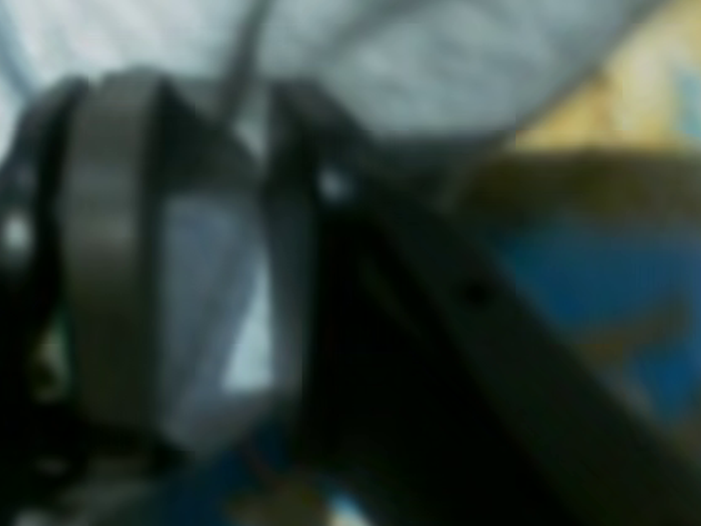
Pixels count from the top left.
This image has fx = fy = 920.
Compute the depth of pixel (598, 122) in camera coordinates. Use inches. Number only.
4.9
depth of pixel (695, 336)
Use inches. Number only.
5.1
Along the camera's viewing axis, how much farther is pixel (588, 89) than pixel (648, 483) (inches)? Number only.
2.3
